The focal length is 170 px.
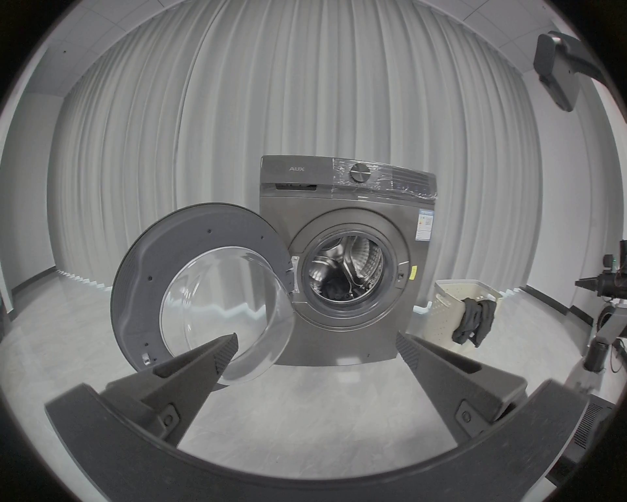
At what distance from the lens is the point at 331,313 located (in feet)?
2.00

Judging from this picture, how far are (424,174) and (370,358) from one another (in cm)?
79.4

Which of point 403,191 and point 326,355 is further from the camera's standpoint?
point 326,355

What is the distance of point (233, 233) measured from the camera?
0.32m

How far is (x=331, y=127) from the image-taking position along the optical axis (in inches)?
33.78

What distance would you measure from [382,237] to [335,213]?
179 millimetres

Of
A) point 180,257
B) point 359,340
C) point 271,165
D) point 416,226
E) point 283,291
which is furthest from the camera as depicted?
point 359,340

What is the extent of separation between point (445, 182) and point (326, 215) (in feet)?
3.12

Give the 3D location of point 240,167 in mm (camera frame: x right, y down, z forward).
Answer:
(-389, -445, 811)

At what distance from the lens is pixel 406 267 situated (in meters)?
0.57

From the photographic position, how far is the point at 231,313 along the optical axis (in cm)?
34.3

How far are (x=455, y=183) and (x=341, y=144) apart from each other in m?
0.82

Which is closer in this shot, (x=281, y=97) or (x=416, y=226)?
(x=416, y=226)

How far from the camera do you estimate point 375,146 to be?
0.88 m

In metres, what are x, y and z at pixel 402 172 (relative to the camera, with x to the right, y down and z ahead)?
(0.287, -0.252, 0.481)

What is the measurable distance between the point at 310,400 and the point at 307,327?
0.30 metres

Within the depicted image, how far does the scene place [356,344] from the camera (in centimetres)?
65.2

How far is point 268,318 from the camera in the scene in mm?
423

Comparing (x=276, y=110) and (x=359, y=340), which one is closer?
(x=359, y=340)

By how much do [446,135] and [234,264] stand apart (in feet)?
4.49

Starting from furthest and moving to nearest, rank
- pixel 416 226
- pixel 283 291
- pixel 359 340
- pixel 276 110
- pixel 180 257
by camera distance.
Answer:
pixel 276 110, pixel 359 340, pixel 416 226, pixel 283 291, pixel 180 257

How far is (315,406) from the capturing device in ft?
1.64

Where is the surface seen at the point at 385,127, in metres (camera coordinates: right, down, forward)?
(0.419, -0.713, 0.803)
